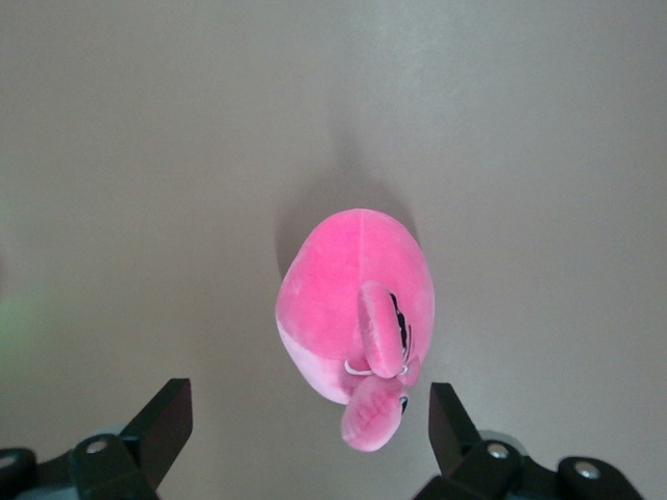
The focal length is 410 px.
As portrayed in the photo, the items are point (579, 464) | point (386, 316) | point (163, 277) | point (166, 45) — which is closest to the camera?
point (579, 464)

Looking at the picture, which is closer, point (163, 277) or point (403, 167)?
point (403, 167)

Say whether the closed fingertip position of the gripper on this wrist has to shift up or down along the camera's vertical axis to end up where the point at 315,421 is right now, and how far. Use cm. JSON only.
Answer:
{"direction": "down", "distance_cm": 14.0}

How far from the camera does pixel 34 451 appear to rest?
0.553 meters

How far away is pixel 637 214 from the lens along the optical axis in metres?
0.388

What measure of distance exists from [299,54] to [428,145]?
15.9cm

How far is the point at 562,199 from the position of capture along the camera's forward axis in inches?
15.61

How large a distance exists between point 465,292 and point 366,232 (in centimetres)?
16.6

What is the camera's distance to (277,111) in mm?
420

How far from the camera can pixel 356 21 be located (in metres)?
0.392

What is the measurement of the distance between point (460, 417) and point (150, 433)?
3.66 inches

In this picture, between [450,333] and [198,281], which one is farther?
[198,281]

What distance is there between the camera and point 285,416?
49.2 centimetres

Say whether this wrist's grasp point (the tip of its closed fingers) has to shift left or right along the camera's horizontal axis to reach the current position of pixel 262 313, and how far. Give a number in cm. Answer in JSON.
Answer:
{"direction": "left", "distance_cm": 7.6}

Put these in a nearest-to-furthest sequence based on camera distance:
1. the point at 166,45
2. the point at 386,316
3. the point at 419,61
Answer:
the point at 386,316, the point at 419,61, the point at 166,45

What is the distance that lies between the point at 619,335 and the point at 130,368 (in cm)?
56.4

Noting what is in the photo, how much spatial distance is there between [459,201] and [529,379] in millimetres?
211

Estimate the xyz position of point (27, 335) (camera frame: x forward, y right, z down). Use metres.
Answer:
(0.520, -0.401, 0.106)

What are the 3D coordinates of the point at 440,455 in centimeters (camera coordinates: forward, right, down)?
(13.5, 3.5, 6.8)

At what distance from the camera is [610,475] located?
9.4cm

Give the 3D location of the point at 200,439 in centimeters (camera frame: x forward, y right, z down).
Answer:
(51.5, -17.4, 23.7)

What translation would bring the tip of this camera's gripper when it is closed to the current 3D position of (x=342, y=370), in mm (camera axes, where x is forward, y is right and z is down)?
(138, 15, 25)

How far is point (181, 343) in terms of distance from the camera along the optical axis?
49.0 cm

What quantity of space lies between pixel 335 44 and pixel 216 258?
26.1 centimetres

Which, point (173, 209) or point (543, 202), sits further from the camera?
point (173, 209)

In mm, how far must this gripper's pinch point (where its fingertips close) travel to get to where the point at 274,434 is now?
378

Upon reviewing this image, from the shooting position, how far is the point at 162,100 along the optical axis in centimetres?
43.4
